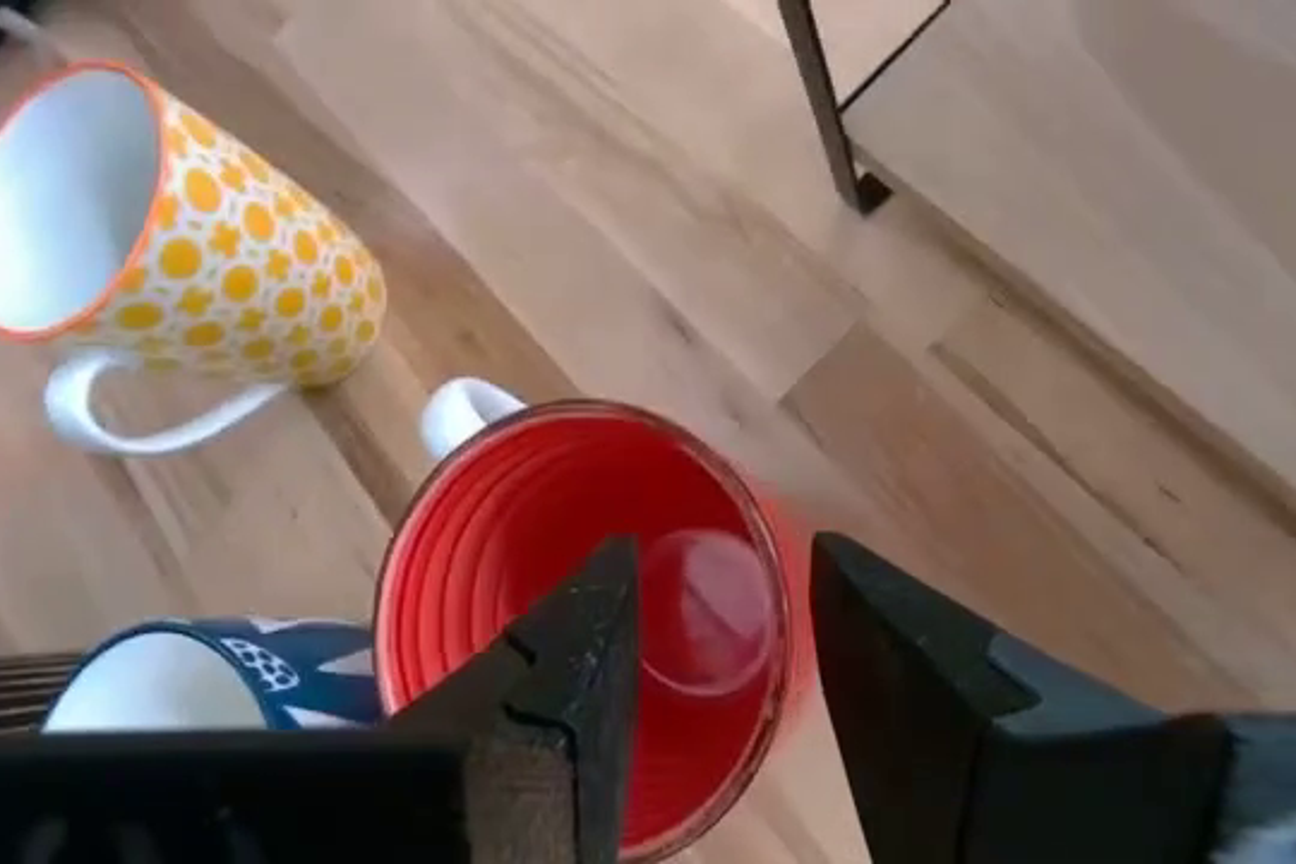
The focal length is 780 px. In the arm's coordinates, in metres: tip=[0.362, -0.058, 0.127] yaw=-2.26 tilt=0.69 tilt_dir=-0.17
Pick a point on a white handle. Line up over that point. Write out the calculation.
White handle: at (462, 409)
Where the gripper would land: (863, 591)
Error right in the image ≈ -0.082 m
Error up in the image ≈ 0.043 m
Image right, in the arm's axes = (cos(yaw), sin(yaw)) = (cos(-2.26), sin(-2.26)) = (-0.636, -0.772)
Image up, in the arm's axes = (-sin(yaw), cos(yaw)) = (0.772, -0.636)
Move = error right × image right + error up × image up = -0.082 × (-0.636, -0.772) + 0.043 × (0.772, -0.636) = (0.085, 0.036) m
Target = tip + move = (0.362, -0.058) + (0.085, 0.036) = (0.447, -0.022) m
Distance to move = √(0.085² + 0.036²) = 0.092 m
Lined up before the move (within 0.02 m)? 0.092 ≥ 0.02, so no
